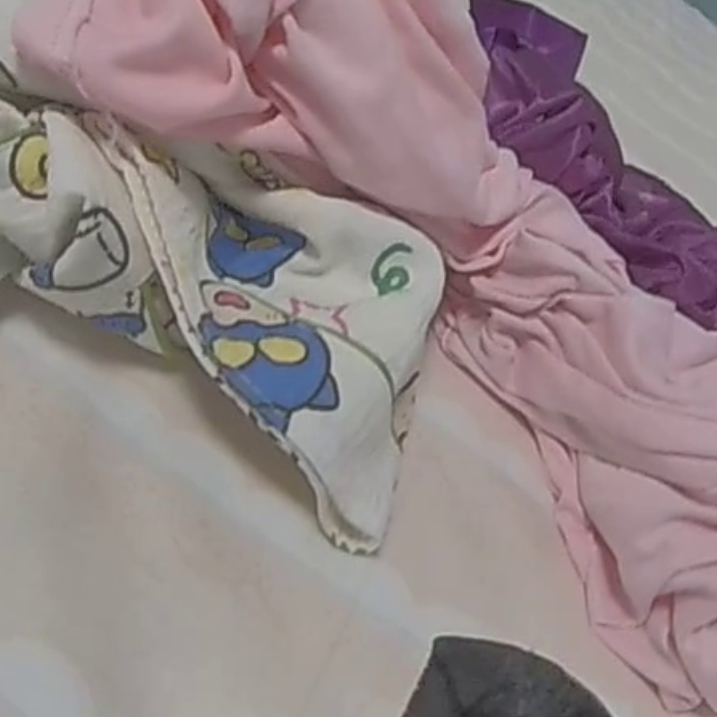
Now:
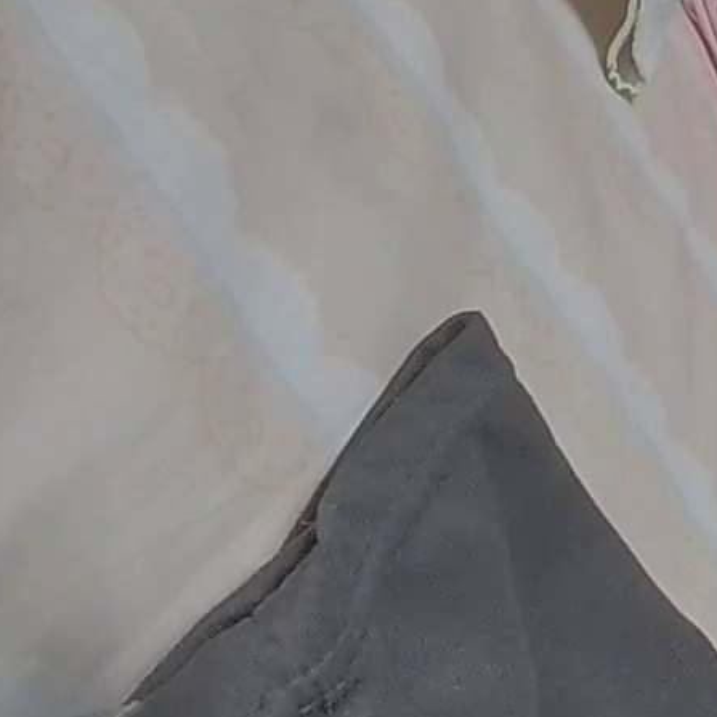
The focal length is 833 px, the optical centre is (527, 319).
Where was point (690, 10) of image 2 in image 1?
[451, 365]
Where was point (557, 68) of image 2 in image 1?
[256, 582]
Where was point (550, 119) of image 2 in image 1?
[258, 661]
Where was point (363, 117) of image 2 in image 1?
out of view
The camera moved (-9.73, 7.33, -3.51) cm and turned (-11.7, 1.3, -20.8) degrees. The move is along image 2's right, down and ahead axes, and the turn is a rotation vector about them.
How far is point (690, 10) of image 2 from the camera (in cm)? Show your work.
Match in image 1: (451, 365)
Lens distortion: too large to triangulate
Depth by eye ≈ 34.2 cm
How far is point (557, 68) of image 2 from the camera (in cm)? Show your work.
Match in image 1: (256, 582)
Lens distortion: too large to triangulate
Depth by eye ≈ 24.9 cm
